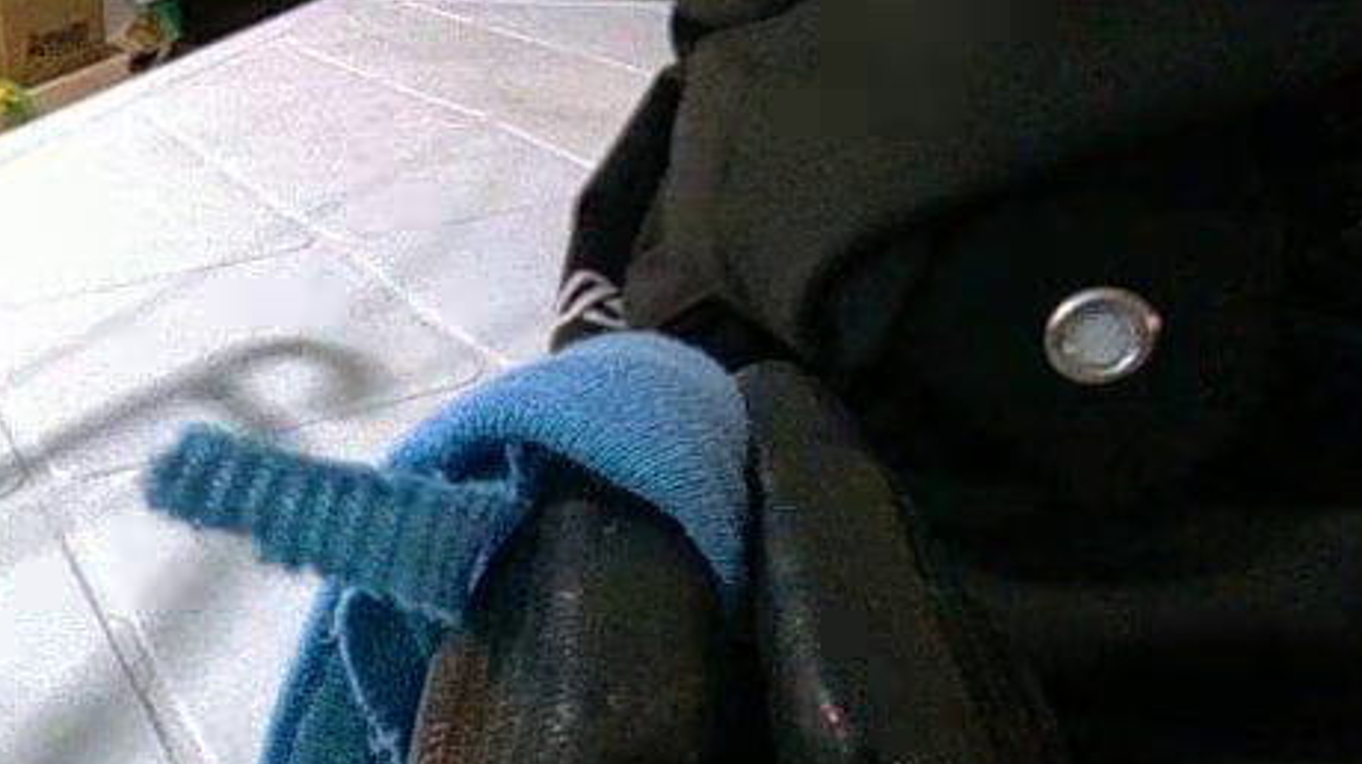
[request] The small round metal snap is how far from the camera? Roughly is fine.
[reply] around 152 millimetres
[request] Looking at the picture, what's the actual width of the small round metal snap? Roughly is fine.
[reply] around 14 millimetres
